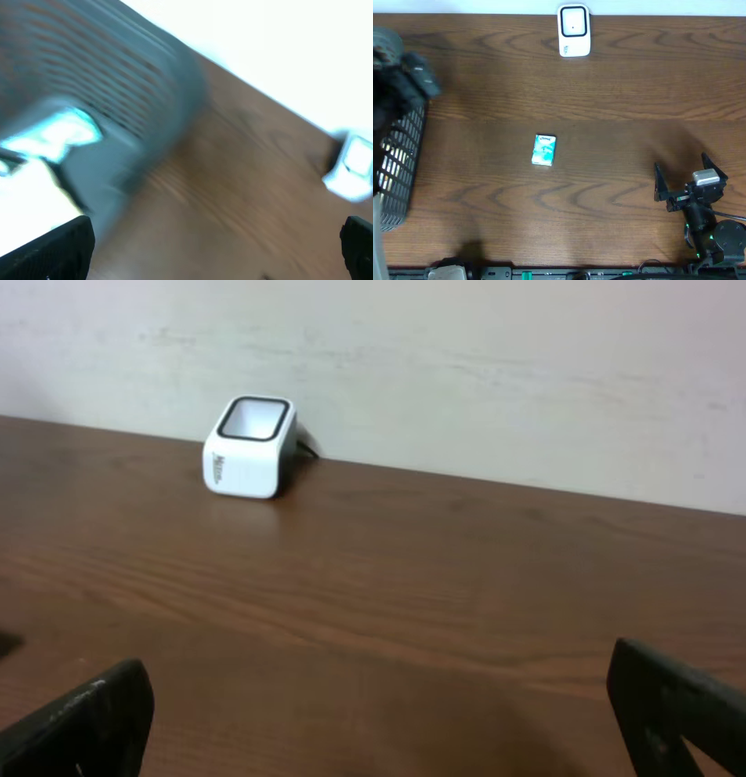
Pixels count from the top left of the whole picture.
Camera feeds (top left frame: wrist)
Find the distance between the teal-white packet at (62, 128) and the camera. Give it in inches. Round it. 17
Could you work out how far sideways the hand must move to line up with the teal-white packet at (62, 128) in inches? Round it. 10 to the left
